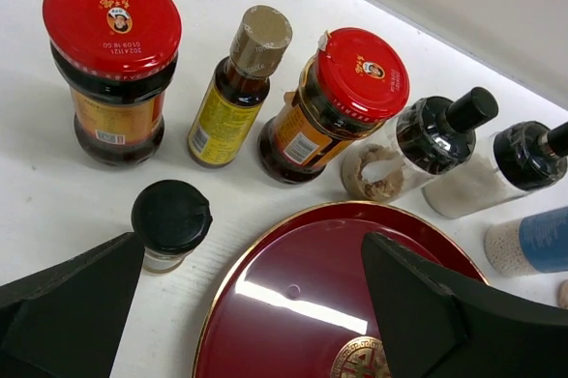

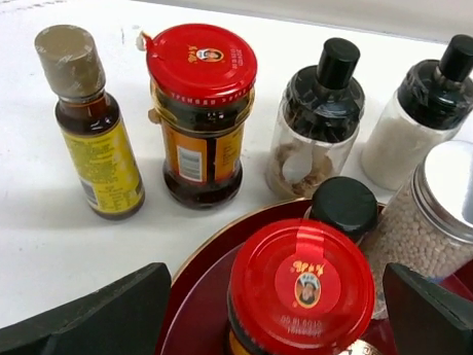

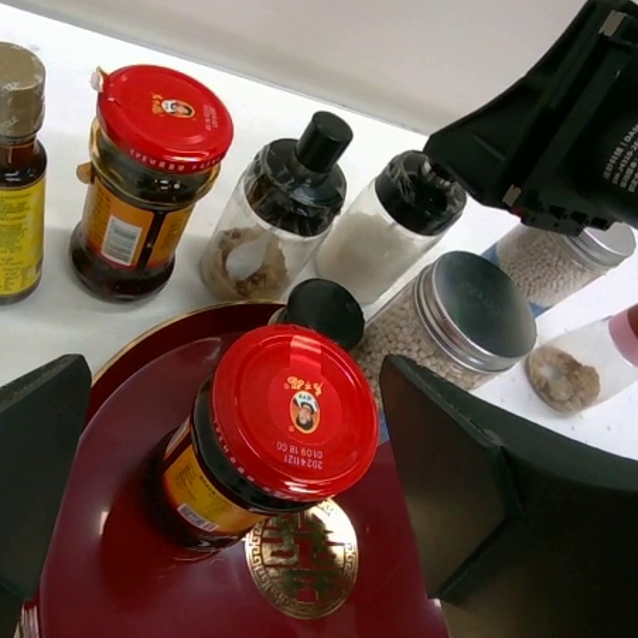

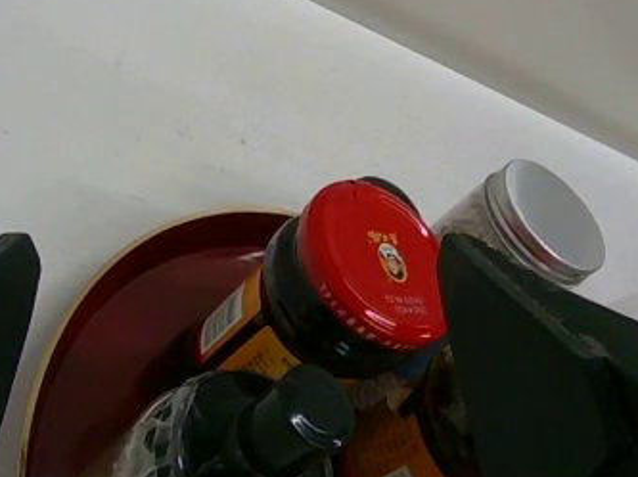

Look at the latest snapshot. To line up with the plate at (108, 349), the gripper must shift left.
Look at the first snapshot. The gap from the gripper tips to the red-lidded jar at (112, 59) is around 4 inches.
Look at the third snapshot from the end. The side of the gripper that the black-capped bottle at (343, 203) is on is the right.
